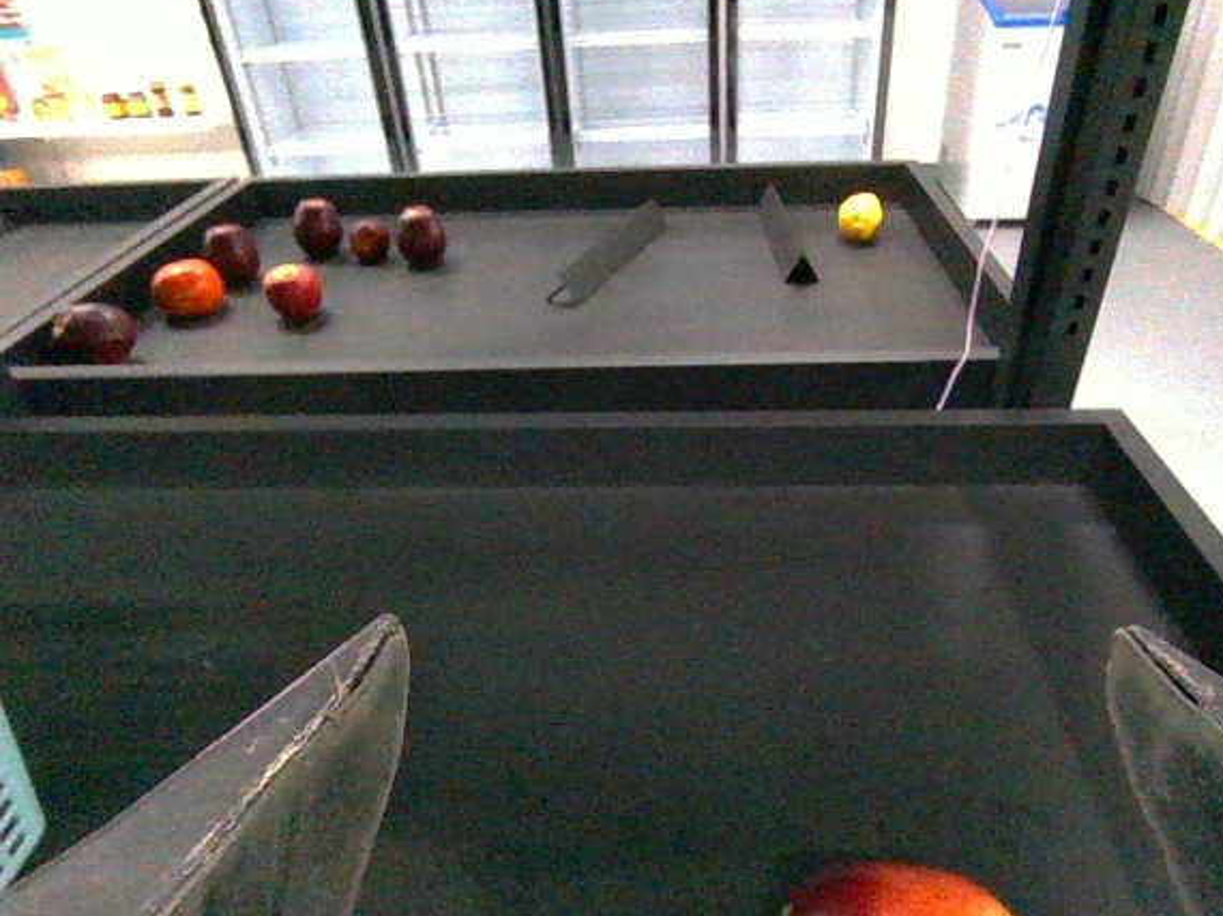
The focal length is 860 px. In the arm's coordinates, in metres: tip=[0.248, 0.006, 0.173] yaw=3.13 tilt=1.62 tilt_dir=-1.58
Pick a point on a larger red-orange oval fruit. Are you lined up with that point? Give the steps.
Larger red-orange oval fruit: at (861, 912)
Where the gripper would land if it went straight down: below the picture
Error right in the picture ~ 0.073 m
Error up in the picture ~ 0.212 m
Picture right, in the arm's axes = (cos(yaw), sin(yaw)) = (cos(3.13), sin(3.13)) = (-1.000, 0.012)
Picture up, in the arm's axes = (-sin(yaw), cos(yaw)) = (-0.012, -1.000)
Move = error right * picture right + error up * picture up = 0.073 * (-1.000, 0.012) + 0.212 * (-0.012, -1.000) = (-0.076, -0.211) m
New position = tip + move = (0.248, 0.006) + (-0.076, -0.211) = (0.172, -0.205) m
Distance to move = sqrt((-0.076)**2 + (-0.211)**2) = 0.224 m
Lined up (within 0.02 m)? 0.224 >= 0.02, so no
